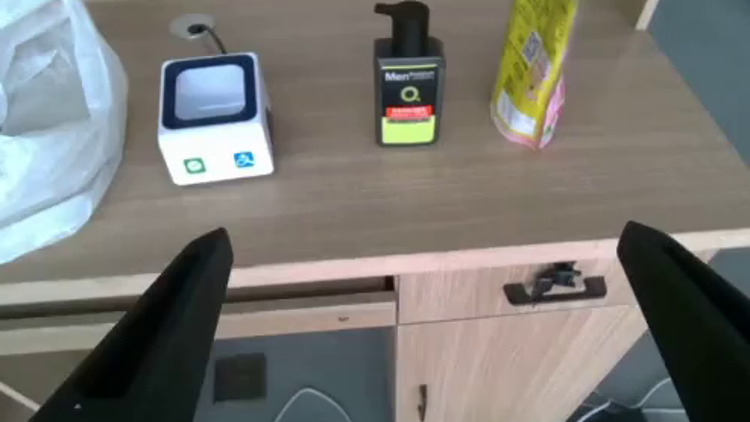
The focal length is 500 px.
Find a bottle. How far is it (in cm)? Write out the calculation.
Pixel: (410, 64)
Edge pixels: (375, 72), (444, 72)
Size in the image = 444 - 375 = 69 px
Real size ~ 6.1 cm
Distance = focal length * real size / size in the image = 500 * 6.1 / 69 = 44.2 cm
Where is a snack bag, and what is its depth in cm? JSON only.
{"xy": [529, 88], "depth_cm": 46.5}
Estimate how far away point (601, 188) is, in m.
0.49
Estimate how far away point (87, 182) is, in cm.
43.5
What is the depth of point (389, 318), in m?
0.58
